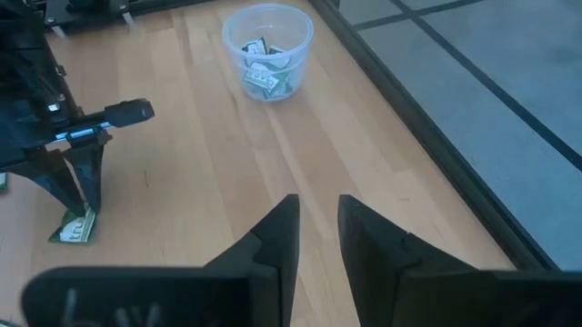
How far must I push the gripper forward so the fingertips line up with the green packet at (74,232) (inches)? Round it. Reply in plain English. 6 inches forward.
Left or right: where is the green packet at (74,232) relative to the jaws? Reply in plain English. The green packet at (74,232)? left.
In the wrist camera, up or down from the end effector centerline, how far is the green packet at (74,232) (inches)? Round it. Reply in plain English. Should be 4 inches down.
